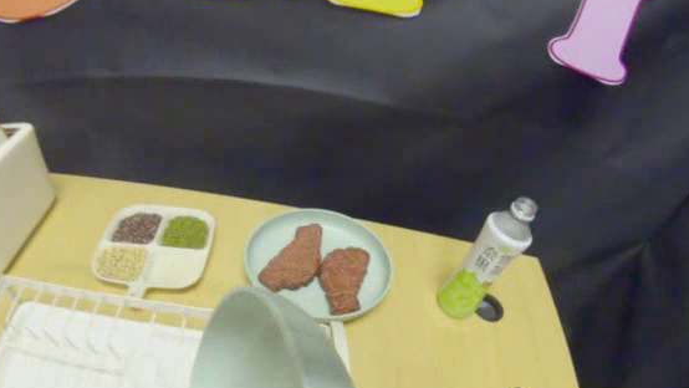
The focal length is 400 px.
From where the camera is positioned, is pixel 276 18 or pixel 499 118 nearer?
pixel 276 18

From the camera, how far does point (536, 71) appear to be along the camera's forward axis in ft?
1.936

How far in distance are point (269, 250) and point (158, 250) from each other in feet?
0.536

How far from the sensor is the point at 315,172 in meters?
0.724

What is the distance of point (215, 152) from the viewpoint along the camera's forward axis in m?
0.697

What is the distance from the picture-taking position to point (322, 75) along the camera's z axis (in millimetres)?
615

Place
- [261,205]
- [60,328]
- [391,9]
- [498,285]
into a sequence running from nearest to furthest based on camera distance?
[60,328] < [391,9] < [498,285] < [261,205]

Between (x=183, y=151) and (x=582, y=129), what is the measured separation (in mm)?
725

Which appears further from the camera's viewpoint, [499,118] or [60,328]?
[499,118]

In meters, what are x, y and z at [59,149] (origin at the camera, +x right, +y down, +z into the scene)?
(-0.571, -0.147, 0.661)

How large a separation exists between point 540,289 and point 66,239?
2.653 feet

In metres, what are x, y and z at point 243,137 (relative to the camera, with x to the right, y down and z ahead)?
(-0.173, -0.119, 0.681)

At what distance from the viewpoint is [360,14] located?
555mm

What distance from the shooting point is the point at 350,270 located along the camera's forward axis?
0.541 meters

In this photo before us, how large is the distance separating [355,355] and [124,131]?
0.594 m

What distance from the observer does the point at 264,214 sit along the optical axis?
0.667 metres

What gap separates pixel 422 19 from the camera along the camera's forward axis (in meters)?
0.555

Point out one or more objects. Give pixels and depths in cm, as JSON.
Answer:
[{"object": "light wooden bench", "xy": [418, 377], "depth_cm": 43.3}]
